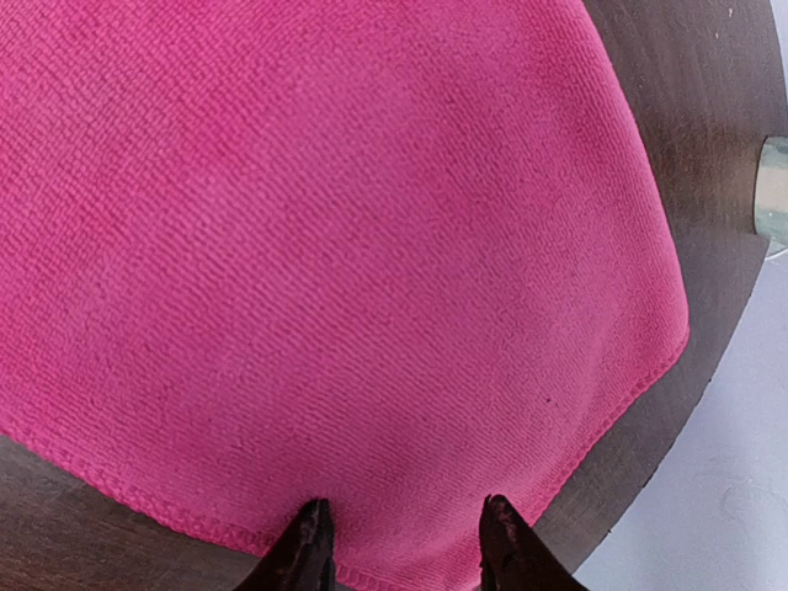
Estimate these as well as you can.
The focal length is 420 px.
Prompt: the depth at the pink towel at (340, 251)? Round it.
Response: About 0.07 meters from the camera.

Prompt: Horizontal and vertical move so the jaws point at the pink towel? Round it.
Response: Approximately 0.01 meters left and 0.06 meters up.

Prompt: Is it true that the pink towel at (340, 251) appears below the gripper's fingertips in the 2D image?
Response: No.

